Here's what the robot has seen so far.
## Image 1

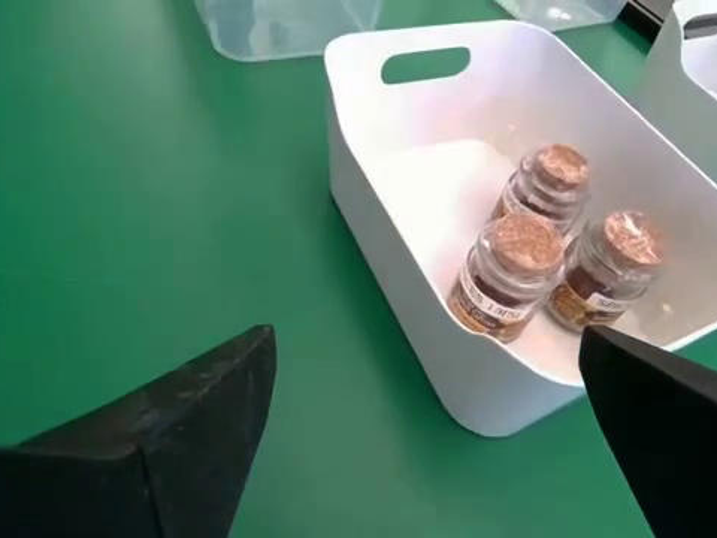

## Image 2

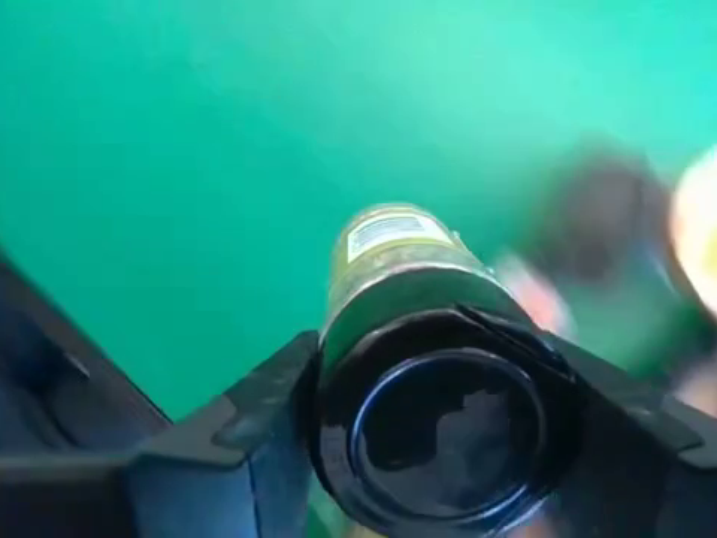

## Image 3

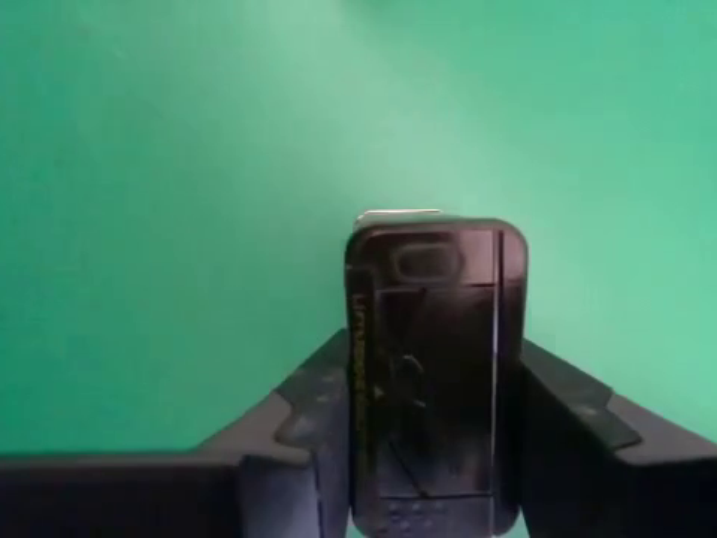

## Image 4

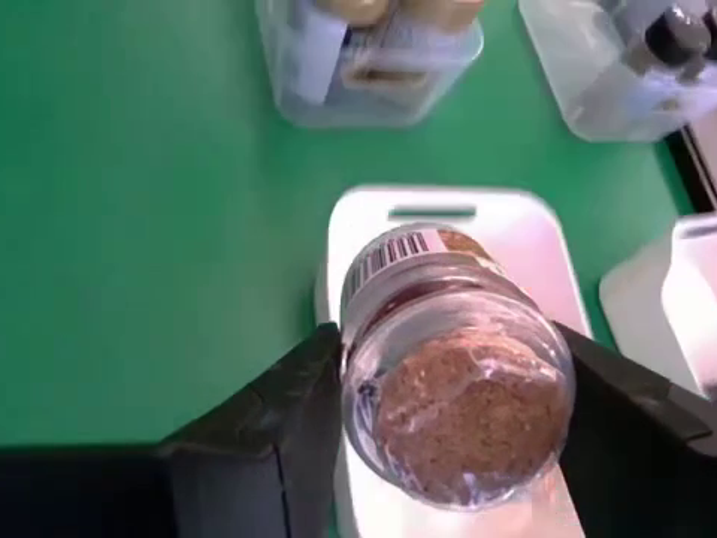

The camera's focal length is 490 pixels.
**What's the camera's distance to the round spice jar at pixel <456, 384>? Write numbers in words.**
seventy-four millimetres

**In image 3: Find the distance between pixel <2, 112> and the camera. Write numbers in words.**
two hundred fourteen millimetres

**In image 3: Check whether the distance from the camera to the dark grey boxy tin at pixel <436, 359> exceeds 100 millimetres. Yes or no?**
no

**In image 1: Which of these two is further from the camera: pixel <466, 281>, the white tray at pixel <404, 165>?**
the white tray at pixel <404, 165>

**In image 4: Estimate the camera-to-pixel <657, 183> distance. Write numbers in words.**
four hundred forty-three millimetres

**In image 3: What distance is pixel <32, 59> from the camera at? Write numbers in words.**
two hundred fourteen millimetres

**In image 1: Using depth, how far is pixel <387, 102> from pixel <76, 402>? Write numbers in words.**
two hundred eleven millimetres

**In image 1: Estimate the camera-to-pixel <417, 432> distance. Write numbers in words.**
two hundred ten millimetres

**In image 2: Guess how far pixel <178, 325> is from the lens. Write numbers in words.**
three hundred fifty-three millimetres

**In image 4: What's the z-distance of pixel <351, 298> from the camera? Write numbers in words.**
one hundred seven millimetres

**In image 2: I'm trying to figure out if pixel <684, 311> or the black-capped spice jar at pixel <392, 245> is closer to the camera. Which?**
the black-capped spice jar at pixel <392, 245>

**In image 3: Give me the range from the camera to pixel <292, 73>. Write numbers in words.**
two hundred nine millimetres

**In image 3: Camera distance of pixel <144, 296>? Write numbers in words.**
two hundred ten millimetres

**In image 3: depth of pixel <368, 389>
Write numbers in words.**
eighty-four millimetres

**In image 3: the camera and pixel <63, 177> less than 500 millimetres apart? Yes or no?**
yes

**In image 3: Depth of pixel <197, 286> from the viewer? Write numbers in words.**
two hundred nine millimetres

